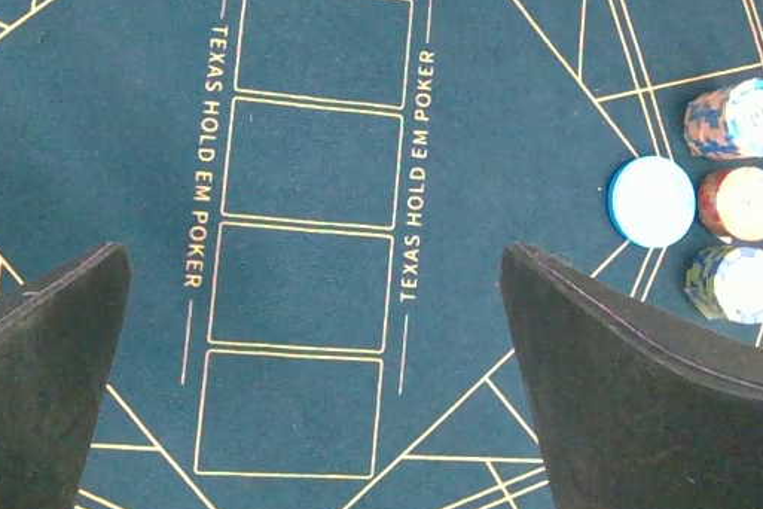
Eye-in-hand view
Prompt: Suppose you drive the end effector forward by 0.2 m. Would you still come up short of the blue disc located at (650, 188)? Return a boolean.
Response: false

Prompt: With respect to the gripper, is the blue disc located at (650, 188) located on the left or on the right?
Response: right

